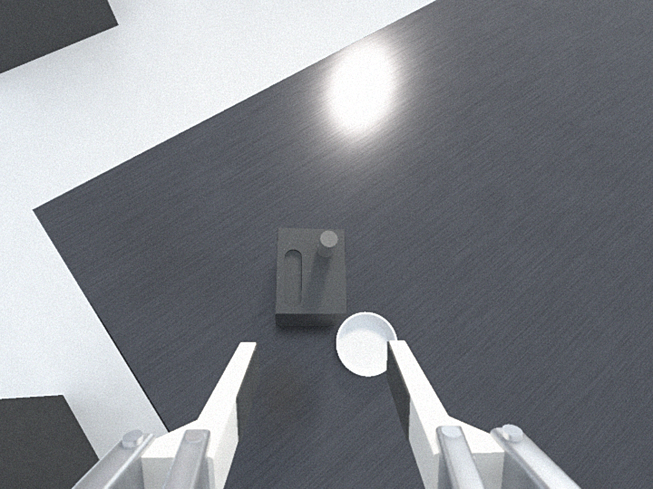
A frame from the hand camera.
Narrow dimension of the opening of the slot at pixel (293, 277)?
About 15 millimetres.
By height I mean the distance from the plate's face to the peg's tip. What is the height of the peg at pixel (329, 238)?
About 28 millimetres.
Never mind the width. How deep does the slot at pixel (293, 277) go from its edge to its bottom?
About 3 millimetres.
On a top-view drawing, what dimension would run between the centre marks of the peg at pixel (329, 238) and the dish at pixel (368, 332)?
About 87 millimetres.
